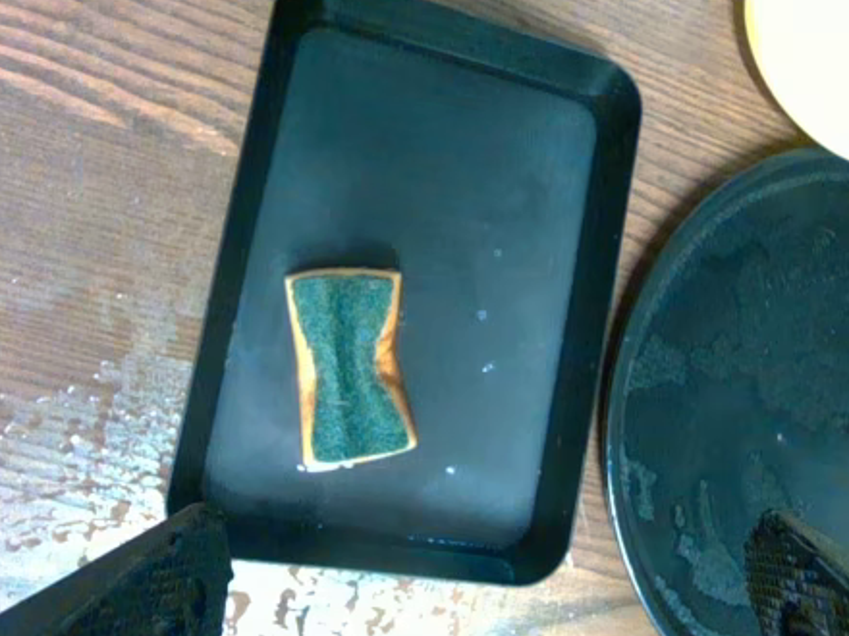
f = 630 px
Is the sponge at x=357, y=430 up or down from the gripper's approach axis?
down

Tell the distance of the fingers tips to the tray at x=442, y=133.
27.8cm

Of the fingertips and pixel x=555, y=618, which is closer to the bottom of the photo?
pixel x=555, y=618

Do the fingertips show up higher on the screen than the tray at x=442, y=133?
no

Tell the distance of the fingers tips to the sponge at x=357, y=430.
20.9cm

